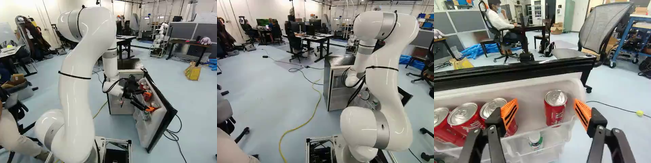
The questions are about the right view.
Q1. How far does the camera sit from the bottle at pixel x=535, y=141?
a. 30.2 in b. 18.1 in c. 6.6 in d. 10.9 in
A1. d. 10.9 in

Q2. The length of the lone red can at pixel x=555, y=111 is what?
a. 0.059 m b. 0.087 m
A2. b. 0.087 m

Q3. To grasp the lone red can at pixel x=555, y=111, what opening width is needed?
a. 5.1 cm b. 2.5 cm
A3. a. 5.1 cm

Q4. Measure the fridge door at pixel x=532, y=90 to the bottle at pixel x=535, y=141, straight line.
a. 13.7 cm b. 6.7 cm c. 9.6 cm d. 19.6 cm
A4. d. 19.6 cm

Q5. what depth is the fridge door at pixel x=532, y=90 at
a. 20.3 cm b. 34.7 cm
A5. a. 20.3 cm

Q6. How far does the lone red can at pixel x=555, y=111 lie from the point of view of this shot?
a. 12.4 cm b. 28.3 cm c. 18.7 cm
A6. c. 18.7 cm

